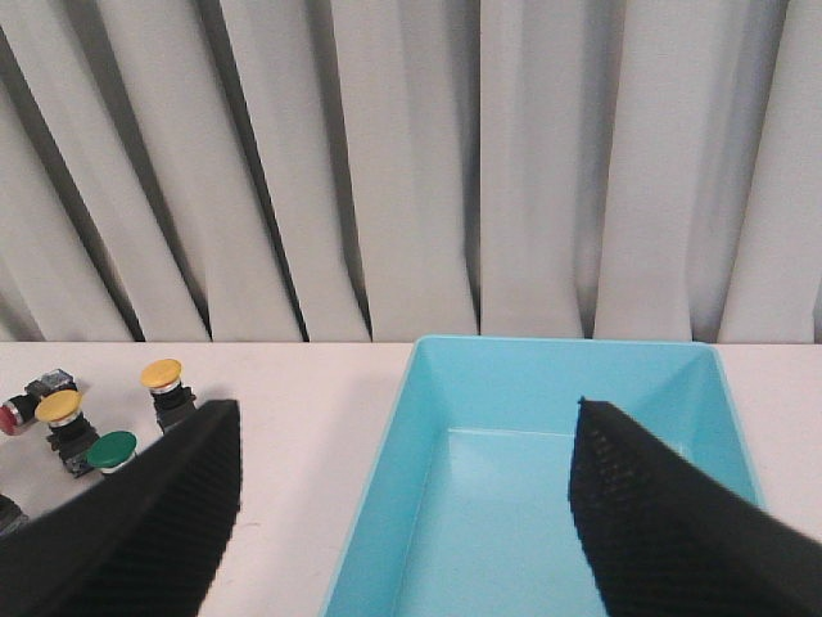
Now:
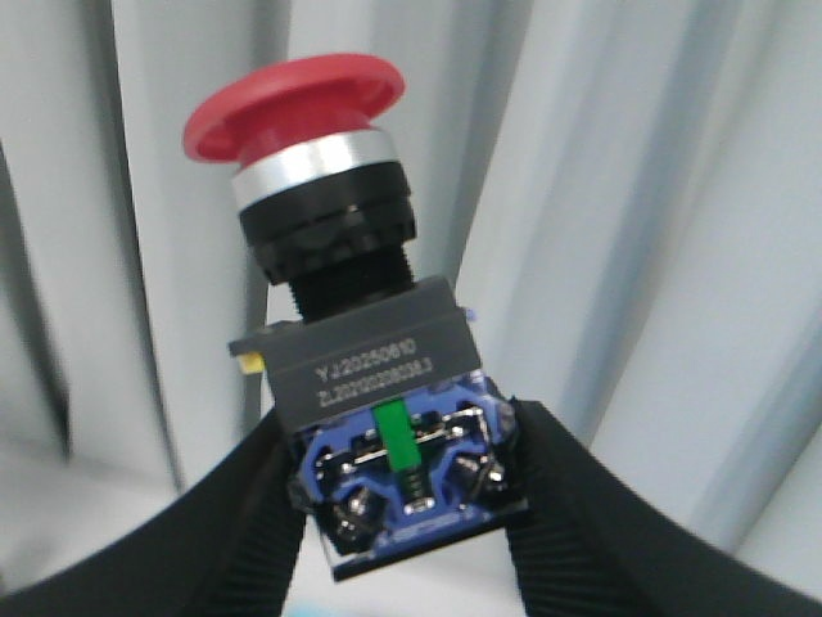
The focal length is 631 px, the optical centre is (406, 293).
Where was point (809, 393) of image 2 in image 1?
[758, 62]
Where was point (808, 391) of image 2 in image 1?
[756, 60]
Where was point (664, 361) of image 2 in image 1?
[644, 63]
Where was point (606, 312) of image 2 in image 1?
[595, 47]
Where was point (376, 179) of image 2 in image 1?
moved
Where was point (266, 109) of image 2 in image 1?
out of view
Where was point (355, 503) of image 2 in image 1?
out of view
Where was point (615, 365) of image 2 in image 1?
[612, 92]
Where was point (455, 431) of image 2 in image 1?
out of view
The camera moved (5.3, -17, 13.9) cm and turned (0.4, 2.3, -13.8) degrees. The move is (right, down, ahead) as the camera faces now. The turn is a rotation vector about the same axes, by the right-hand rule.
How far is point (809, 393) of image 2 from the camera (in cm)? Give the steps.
In image 1: (758, 62)
Lens distortion: small
Corrected for the turn = (758, 62) rotated by (-0.4, -2.3, 13.8) degrees = (768, 157)
Parallax in y = 157 - 393 = -236 px
Pixels from centre = 157 - 293 = -136 px
Depth = (focal length · move down - pixels from centre · move ahead) / parallax = (631 · (-17) - (-136) · 13.9) / (-236) = (-10727 - (-1890.4)) / (-236) = -8836.6 / (-236) = 37.4 cm
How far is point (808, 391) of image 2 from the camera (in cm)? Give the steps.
In image 1: (756, 60)
Lens distortion: small
Corrected for the turn = (756, 60) rotated by (-0.4, -2.3, 13.8) degrees = (766, 155)
Parallax in y = 155 - 391 = -236 px
Pixels from centre = 155 - 293 = -138 px
Depth = (focal length · move down - pixels from centre · move ahead) / parallax = (631 · (-17) - (-138) · 13.9) / (-236) = (-10727 - (-1918.2)) / (-236) = -8808.8 / (-236) = 37.3 cm
